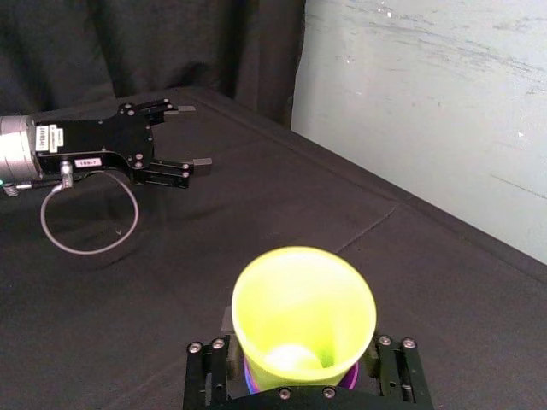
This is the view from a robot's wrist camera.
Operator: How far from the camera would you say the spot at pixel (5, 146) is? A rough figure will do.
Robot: Close to 27 centimetres.
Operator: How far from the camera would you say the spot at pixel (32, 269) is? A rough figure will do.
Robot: Close to 34 centimetres.
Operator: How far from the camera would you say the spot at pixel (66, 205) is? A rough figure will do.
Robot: Close to 42 centimetres.
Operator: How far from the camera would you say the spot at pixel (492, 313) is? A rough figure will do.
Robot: Close to 33 centimetres.
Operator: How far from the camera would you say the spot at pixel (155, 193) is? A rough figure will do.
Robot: Close to 46 centimetres.
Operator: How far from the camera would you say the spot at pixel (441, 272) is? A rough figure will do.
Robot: Close to 37 centimetres.
